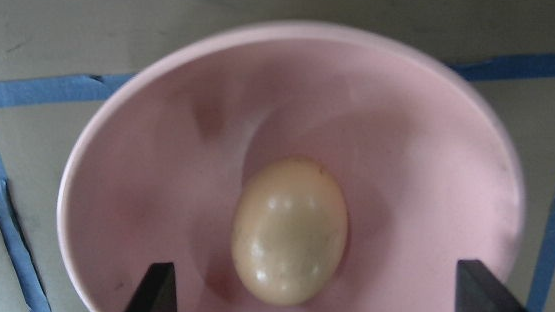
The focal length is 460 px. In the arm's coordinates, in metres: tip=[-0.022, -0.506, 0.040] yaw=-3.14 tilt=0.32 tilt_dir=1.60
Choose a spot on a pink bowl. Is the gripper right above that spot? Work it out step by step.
Pink bowl: pixel (404, 144)
Spot straight below the gripper: (311, 265)
Error right in the picture ≈ 0.035 m
Error up in the picture ≈ 0.035 m
Picture right, in the arm's axes = (cos(yaw), sin(yaw)) = (cos(-3.14), sin(-3.14)) = (-1.000, -0.002)
Picture up, in the arm's axes = (-sin(yaw), cos(yaw)) = (0.002, -1.000)
Move = error right × picture right + error up × picture up = 0.035 × (-1.000, -0.002) + 0.035 × (0.002, -1.000) = (-0.035, -0.035) m
Target = tip + move = (-0.022, -0.506) + (-0.035, -0.035) = (-0.057, -0.541) m
Distance to move = √((-0.035)² + (-0.035)²) = 0.049 m
Lined up (within 0.02 m)? 0.049 ≥ 0.02, so no
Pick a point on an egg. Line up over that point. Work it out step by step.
Egg: pixel (288, 230)
Spot straight below the gripper: (311, 265)
Error right in the picture ≈ -0.008 m
Error up in the picture ≈ 0.013 m
Picture right, in the arm's axes = (cos(yaw), sin(yaw)) = (cos(-3.14), sin(-3.14)) = (-1.000, -0.002)
Picture up, in the arm's axes = (-sin(yaw), cos(yaw)) = (0.002, -1.000)
Move = error right × picture right + error up × picture up = -0.008 × (-1.000, -0.002) + 0.013 × (0.002, -1.000) = (0.008, -0.013) m
Target = tip + move = (-0.022, -0.506) + (0.008, -0.013) = (-0.014, -0.519) m
Distance to move = √(0.008² + (-0.013)²) = 0.015 m
Lined up before moving (within 0.02 m)? 0.015 < 0.02, so yes
